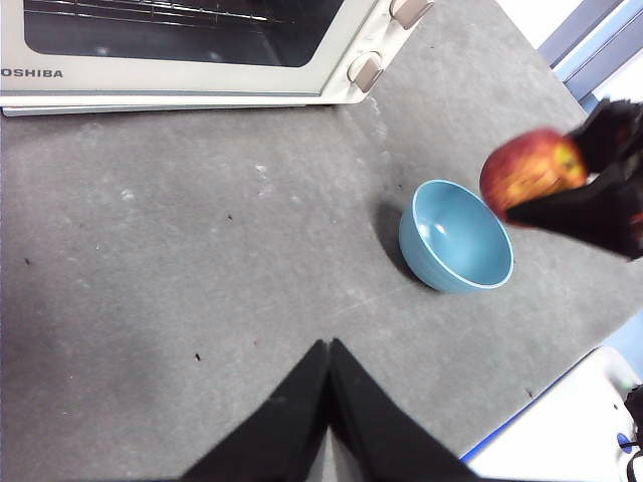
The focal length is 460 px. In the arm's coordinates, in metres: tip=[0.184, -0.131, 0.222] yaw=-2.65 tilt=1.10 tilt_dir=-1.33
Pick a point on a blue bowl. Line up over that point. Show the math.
Blue bowl: pixel (454, 243)
Going straight down, the gripper lands: below the image
Offset right in the image ≈ 0.239 m
Offset up in the image ≈ 0.255 m
Image right, in the arm's axes = (cos(yaw), sin(yaw)) = (cos(-2.65), sin(-2.65)) = (-0.882, -0.472)
Image up, in the arm's axes = (-sin(yaw), cos(yaw)) = (0.472, -0.882)
Move = offset right · image right + offset up · image up = 0.239 · (-0.882, -0.472) + 0.255 · (0.472, -0.882) = (-0.090, -0.338) m
Goal = tip + move = (0.184, -0.131) + (-0.090, -0.338) = (0.094, -0.469) m
Length of the move = √((-0.090)² + (-0.338)²) = 0.350 m
Lined up already (within 0.02 m)? 0.350 ≥ 0.02, so no
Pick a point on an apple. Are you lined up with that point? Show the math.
Apple: pixel (539, 165)
Going straight down, the gripper lands: below the image
Offset right in the image ≈ 0.159 m
Offset up in the image ≈ 0.169 m
Image right, in the arm's axes = (cos(yaw), sin(yaw)) = (cos(-2.65), sin(-2.65)) = (-0.882, -0.472)
Image up, in the arm's axes = (-sin(yaw), cos(yaw)) = (0.472, -0.882)
Move = offset right · image right + offset up · image up = 0.159 · (-0.882, -0.472) + 0.169 · (0.472, -0.882) = (-0.060, -0.224) m
Goal = tip + move = (0.184, -0.131) + (-0.060, -0.224) = (0.124, -0.355) m
Length of the move = √((-0.060)² + (-0.224)²) = 0.232 m
Lined up (within 0.02 m)? 0.232 ≥ 0.02, so no
